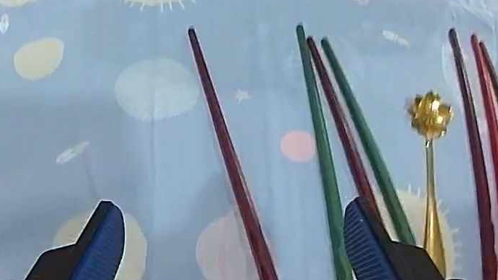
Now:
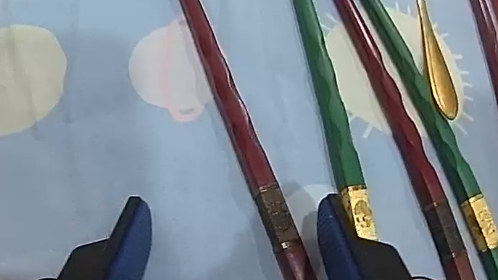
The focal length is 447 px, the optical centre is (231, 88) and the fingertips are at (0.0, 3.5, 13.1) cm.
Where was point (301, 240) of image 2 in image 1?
out of view
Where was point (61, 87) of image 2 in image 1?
[144, 264]
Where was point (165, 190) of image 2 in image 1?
out of view
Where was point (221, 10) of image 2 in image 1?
[266, 200]
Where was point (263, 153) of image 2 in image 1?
out of view
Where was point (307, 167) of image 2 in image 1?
out of view
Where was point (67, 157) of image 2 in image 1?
out of view
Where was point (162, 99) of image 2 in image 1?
[221, 277]
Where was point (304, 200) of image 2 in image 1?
out of view
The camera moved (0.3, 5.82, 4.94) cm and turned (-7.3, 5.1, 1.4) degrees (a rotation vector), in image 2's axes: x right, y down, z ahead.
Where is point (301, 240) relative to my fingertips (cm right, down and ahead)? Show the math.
In image 1: out of view, so can't triangulate
Depth ≈ 12.6 cm
Right of the camera ≈ 2.1 cm
Down from the camera ≈ 4.5 cm
Offset = (right, down, depth) - fingertips = (2.1, 4.5, 12.6) - (0.0, 3.5, 13.1) = (2.1, 1.0, -0.5) cm
If I closed now, would that point be between the fingertips? maybe
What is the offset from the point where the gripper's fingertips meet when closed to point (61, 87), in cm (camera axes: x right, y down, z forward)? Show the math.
In image 1: (144, 264)
Lens distortion: too large to triangulate
Depth ≈ 14.7 cm
Right of the camera ≈ -5.9 cm
Down from the camera ≈ 0.0 cm
Offset = (right, down, depth) - fingertips = (-5.9, 0.0, 14.7) - (0.0, 3.5, 13.1) = (-5.9, -3.5, 1.6) cm
If I closed now, would that point be between the fingertips? no
